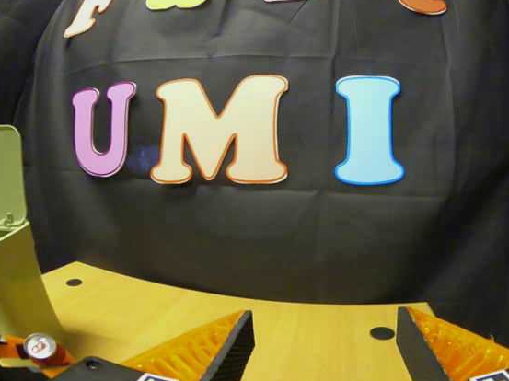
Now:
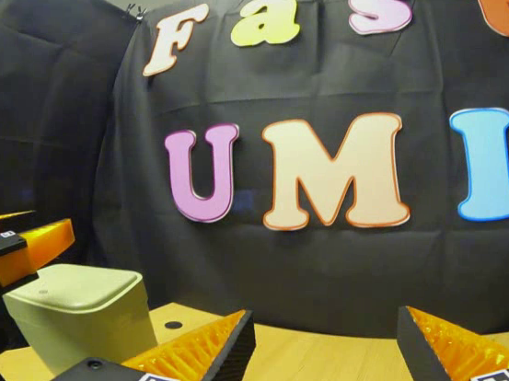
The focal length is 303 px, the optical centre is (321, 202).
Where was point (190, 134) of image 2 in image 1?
[94, 92]
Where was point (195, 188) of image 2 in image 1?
[95, 143]
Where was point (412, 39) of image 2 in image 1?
[315, 7]
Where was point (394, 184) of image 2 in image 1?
[273, 143]
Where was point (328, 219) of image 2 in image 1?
[209, 174]
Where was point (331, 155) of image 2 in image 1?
[217, 112]
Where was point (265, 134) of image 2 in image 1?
[159, 92]
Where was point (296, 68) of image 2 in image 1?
[199, 31]
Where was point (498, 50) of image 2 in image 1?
[402, 23]
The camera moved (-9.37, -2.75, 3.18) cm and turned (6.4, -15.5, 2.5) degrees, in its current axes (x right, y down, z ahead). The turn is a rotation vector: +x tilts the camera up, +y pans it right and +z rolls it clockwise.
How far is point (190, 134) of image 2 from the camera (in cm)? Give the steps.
Match in image 1: (94, 92)
Lens distortion: too large to triangulate
Depth by eye ≈ 81.8 cm
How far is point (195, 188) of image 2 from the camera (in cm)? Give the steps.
Match in image 1: (95, 143)
Lens distortion: too large to triangulate
Depth by eye ≈ 81.4 cm
